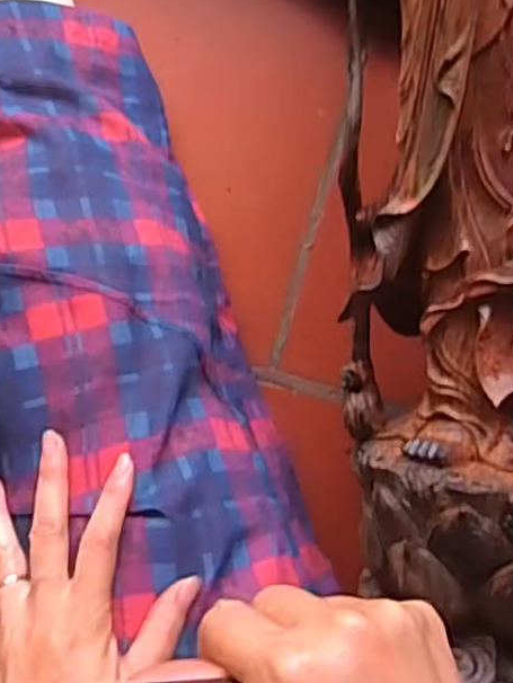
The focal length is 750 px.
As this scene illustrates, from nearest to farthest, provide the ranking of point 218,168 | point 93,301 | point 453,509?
point 453,509 → point 93,301 → point 218,168

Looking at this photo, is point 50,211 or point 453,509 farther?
point 50,211

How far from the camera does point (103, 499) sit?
42.7 centimetres

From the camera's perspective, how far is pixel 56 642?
39.8 centimetres

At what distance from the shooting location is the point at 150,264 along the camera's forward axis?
1.611 ft

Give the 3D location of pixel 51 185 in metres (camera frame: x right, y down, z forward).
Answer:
(-0.127, -0.101, 0.477)

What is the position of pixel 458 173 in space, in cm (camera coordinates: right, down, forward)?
(11.3, -9.5, 40.1)

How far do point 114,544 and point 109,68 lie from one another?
34.4 centimetres

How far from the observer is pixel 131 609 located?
42.1cm

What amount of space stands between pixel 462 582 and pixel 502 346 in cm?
12.5

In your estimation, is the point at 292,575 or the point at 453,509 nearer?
the point at 453,509

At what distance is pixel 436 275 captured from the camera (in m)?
0.42

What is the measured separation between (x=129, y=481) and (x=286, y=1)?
0.42 meters

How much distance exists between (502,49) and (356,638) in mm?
297

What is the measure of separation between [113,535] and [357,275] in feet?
0.71

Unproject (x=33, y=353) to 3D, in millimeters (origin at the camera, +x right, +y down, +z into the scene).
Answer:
(-127, 3, 453)

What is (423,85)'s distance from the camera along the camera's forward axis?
39.5 cm

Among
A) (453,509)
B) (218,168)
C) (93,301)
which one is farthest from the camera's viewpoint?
(218,168)

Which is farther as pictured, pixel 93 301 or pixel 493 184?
pixel 93 301

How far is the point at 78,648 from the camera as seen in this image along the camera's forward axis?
1.298 feet

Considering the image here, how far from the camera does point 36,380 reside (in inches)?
17.69

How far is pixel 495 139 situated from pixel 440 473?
183 mm

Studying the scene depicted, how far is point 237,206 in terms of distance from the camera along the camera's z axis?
0.61 m
